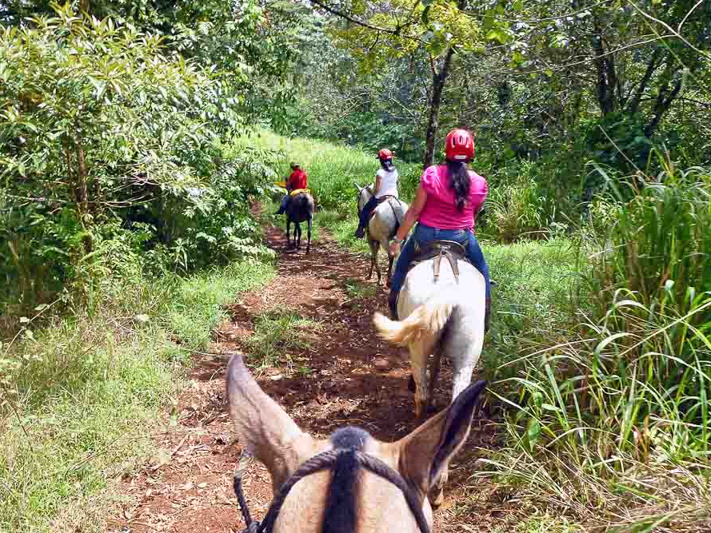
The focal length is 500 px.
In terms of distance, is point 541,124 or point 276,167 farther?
point 541,124

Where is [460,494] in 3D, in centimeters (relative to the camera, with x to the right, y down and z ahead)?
(70, 151, 328)

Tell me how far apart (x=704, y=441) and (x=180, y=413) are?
3.80 m

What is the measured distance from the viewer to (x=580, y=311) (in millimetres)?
3388

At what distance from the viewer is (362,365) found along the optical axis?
5345mm

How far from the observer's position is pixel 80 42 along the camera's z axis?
3988 millimetres

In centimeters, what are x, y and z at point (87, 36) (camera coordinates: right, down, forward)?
(-227, -195, 441)

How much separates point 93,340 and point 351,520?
169 inches

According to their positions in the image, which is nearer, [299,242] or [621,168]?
[621,168]

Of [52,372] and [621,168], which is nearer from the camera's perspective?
[52,372]

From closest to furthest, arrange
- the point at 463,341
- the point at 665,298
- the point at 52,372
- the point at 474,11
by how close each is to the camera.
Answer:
the point at 665,298, the point at 463,341, the point at 52,372, the point at 474,11

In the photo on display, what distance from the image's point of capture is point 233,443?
4.07 m

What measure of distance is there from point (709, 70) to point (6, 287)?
32.4 ft

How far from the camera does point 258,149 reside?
9.20 meters

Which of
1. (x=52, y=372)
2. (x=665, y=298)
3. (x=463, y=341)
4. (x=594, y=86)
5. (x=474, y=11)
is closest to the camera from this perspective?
(x=665, y=298)

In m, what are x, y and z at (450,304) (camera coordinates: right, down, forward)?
(0.64, 0.26, 3.33)

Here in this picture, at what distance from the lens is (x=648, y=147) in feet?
27.3

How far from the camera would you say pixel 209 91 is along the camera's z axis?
511 cm

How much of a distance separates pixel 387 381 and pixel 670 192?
9.87 ft

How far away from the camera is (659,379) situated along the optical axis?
2.81 metres

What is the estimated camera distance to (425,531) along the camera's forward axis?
1234mm

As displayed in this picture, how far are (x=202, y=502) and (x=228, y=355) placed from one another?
198 cm

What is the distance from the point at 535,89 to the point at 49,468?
11168mm
